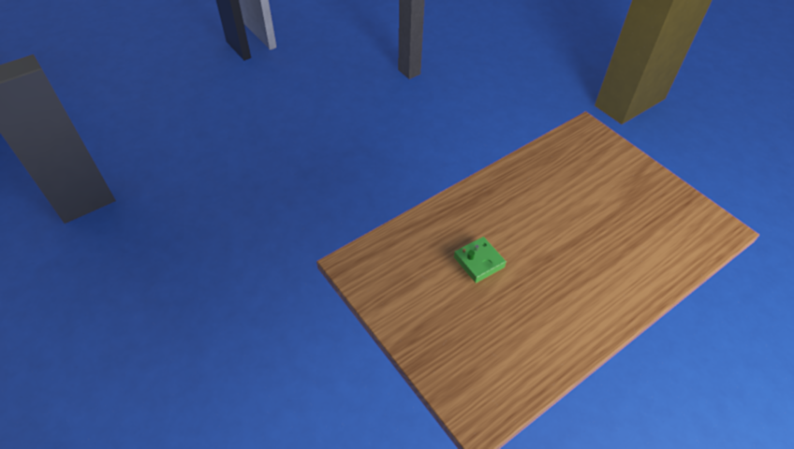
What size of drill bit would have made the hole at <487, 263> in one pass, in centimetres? 2
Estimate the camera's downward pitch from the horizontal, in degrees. 51
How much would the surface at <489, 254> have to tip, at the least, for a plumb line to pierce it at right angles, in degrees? 1
